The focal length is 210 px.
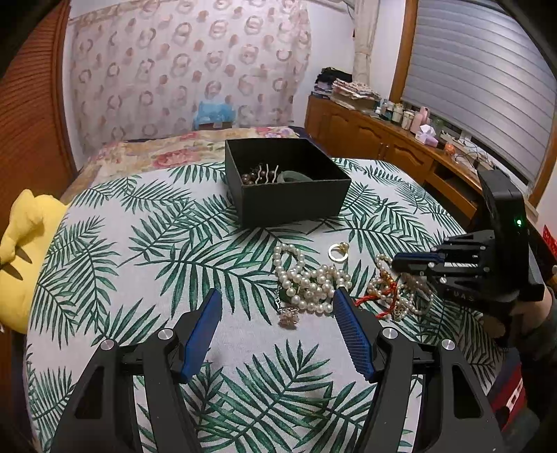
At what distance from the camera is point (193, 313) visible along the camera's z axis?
9.0 cm

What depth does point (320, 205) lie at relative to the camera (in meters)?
0.24

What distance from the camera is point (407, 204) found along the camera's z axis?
32.9 centimetres

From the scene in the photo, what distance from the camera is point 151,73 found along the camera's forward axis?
47.17 inches

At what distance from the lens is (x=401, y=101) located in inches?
56.46

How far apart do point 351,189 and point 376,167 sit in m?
0.15

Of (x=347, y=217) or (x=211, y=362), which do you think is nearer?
(x=211, y=362)

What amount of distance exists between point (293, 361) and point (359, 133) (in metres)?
1.74

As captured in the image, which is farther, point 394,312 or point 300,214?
point 300,214

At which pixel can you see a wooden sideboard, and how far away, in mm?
(400, 146), 1165 mm

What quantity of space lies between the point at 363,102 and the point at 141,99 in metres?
1.94

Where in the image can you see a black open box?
[289,181]

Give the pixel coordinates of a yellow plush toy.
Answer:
(24, 251)

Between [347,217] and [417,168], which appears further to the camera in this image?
[417,168]

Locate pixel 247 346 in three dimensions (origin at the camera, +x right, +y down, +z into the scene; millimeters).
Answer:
(-23, 83, 147)

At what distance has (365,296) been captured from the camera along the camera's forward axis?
19.1 cm

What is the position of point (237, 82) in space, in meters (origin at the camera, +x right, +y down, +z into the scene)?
(-0.378, -1.455, 1.601)

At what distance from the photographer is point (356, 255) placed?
228mm

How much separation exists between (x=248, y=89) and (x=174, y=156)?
4.027 feet

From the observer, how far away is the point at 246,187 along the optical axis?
7.65 inches

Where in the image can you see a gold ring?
(338,252)

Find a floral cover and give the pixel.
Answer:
(195, 146)

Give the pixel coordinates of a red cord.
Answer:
[395,292]
